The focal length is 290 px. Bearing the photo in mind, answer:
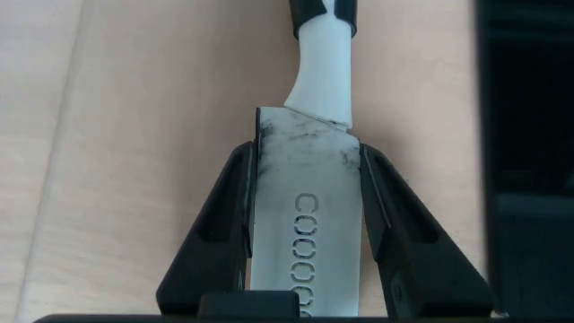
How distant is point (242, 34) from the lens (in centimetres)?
15.3

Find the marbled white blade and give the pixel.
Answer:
[308, 206]

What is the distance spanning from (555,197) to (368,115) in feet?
0.323

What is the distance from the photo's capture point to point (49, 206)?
131mm

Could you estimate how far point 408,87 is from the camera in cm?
14.9

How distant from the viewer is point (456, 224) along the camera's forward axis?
13.6 centimetres

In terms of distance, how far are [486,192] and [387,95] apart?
0.218 ft

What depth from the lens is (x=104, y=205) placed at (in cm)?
13.2

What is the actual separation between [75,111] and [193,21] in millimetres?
73

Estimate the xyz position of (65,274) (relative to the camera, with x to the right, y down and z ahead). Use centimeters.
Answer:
(-9.4, 5.0, 12.5)

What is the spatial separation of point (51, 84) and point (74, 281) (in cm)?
9.4

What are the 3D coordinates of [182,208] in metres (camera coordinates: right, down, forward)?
(-0.047, 0.022, 0.132)

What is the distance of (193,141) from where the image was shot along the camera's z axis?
14.0 centimetres

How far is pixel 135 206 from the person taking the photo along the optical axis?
0.434 ft

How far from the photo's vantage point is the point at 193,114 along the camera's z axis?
0.143 meters
